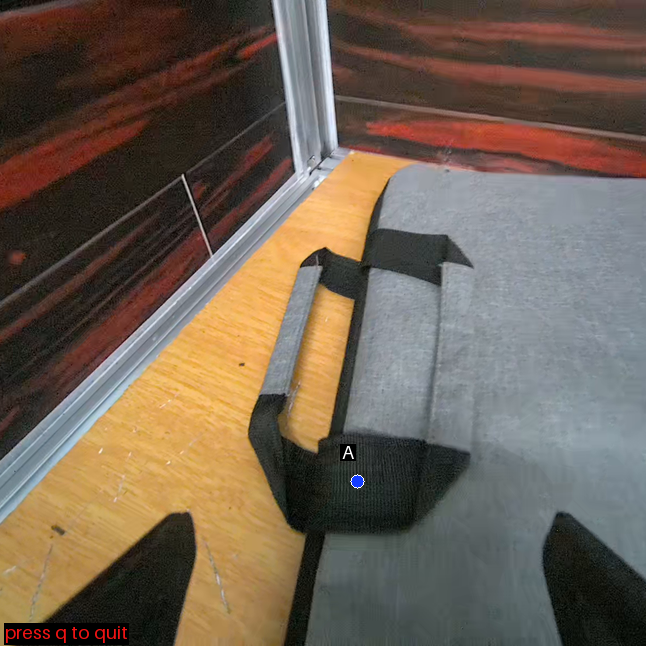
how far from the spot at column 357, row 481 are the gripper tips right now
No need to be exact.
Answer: 2 inches
